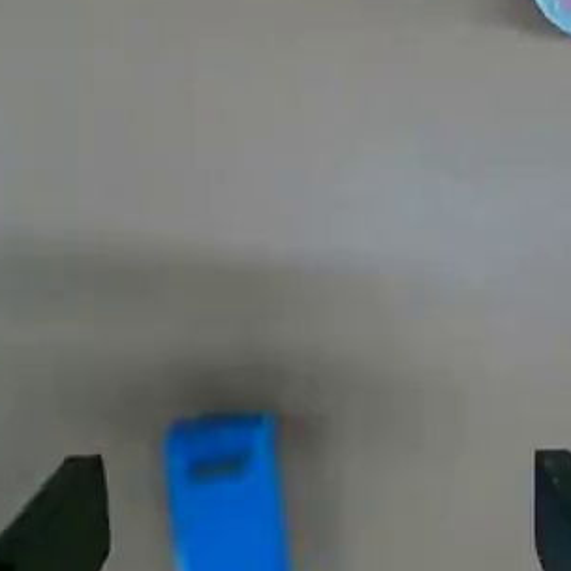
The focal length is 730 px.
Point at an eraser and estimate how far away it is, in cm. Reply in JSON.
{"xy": [228, 526], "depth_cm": 35.2}
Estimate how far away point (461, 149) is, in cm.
40.1
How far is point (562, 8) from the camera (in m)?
0.39
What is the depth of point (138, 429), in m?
0.39
